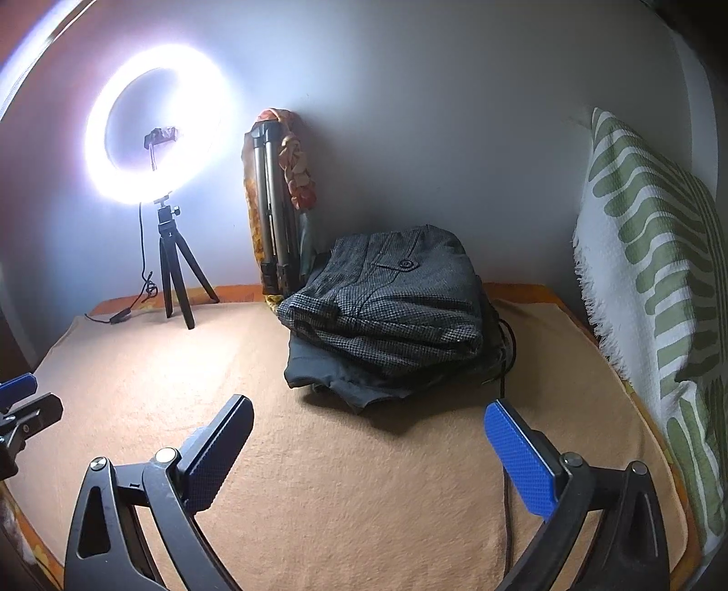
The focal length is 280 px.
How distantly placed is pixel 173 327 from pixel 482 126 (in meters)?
0.626

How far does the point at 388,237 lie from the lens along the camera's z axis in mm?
426

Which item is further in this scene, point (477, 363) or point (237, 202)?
point (237, 202)

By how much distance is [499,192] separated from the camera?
1.346 ft

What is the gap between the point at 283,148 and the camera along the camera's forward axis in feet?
1.090

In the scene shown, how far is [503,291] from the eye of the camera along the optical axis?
0.477 m

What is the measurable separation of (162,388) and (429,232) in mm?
453

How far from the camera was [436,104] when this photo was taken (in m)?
0.335

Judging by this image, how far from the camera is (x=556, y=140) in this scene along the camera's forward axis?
1.104 ft

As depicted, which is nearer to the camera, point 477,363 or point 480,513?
point 480,513

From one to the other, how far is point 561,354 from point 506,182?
0.992 ft

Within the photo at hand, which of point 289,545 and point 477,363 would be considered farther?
point 477,363

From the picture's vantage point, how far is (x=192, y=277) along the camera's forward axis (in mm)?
509

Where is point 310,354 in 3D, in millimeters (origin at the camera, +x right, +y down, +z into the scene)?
(-57, 42, 285)

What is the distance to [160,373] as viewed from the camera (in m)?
0.303

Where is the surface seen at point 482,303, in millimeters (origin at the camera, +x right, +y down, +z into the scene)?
(134, -13, 293)

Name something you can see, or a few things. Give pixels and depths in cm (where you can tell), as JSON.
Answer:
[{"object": "tan blanket", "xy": [317, 478], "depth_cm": 21.1}, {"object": "green-striped white cushion", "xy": [654, 281]}, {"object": "darker folded garment", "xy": [346, 381], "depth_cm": 25.8}, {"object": "black cable", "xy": [508, 524]}]

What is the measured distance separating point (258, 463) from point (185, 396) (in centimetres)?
13.8
